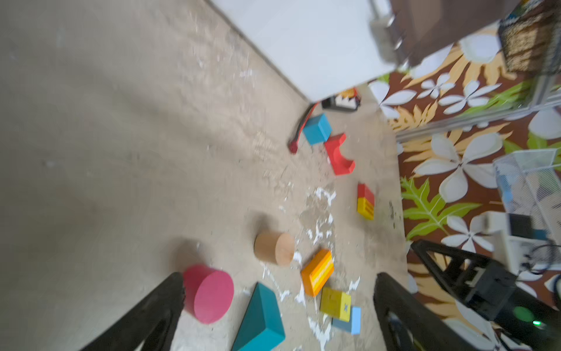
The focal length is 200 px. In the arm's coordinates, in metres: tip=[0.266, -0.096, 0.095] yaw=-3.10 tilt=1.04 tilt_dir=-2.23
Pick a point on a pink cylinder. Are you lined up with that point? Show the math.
Pink cylinder: pixel (209, 293)
Where the gripper would land if it went straight down: (211, 270)
Error right in the image ≈ -0.001 m
Error up in the image ≈ -0.012 m
Image right, in the arm's axes = (cos(yaw), sin(yaw)) = (cos(-3.10), sin(-3.10)) = (-0.999, -0.042)
Image up, in the arm's axes = (-sin(yaw), cos(yaw)) = (0.042, -0.999)
Move = error right * image right + error up * image up = -0.001 * (-0.999, -0.042) + (-0.012) * (0.042, -0.999) = (0.000, 0.012) m
Goal = tip + move = (0.266, -0.096) + (0.000, 0.012) = (0.266, -0.084) m
Distance to move = sqrt(0.000^2 + 0.012^2) = 0.012 m
Lined up (within 0.02 m)? 0.012 < 0.02, so yes
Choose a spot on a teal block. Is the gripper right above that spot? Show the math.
Teal block: pixel (261, 319)
Where the gripper would land if it went straight down: (211, 270)
Error right in the image ≈ 0.053 m
Error up in the image ≈ -0.044 m
Image right, in the arm's axes = (cos(yaw), sin(yaw)) = (cos(-3.10), sin(-3.10)) = (-0.999, -0.042)
Image up, in the arm's axes = (-sin(yaw), cos(yaw)) = (0.042, -0.999)
Move = error right * image right + error up * image up = 0.053 * (-0.999, -0.042) + (-0.044) * (0.042, -0.999) = (-0.055, 0.042) m
Goal = tip + move = (0.266, -0.096) + (-0.055, 0.042) = (0.211, -0.054) m
Distance to move = sqrt((-0.055)^2 + 0.042^2) = 0.069 m
Lined up (within 0.02 m)? 0.069 >= 0.02, so no
